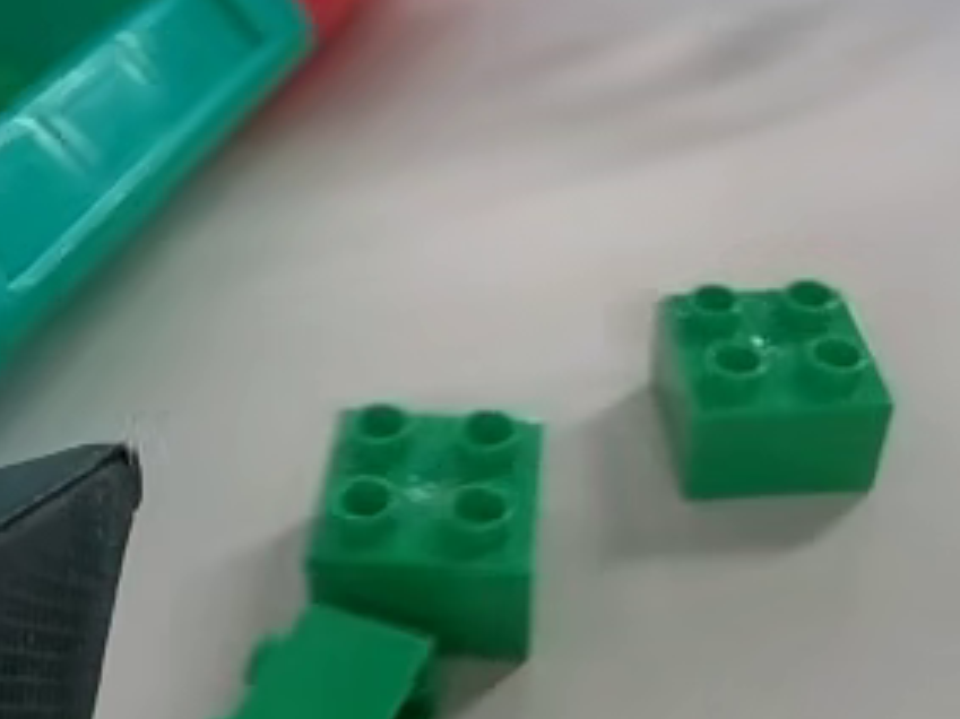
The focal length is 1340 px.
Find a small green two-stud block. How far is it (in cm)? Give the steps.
Location: (432, 496)
Edges: (315, 523), (535, 536)
Size in the image = sqrt((535 - 315)**2 + (536 - 523)**2) = 220 px
True size ~ 3.2 cm
Depth = focal length * true size / size in the image = 1340 * 3.2 / 220 = 19.5 cm
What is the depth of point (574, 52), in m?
0.340
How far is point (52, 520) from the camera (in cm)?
8.5
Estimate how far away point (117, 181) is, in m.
0.239
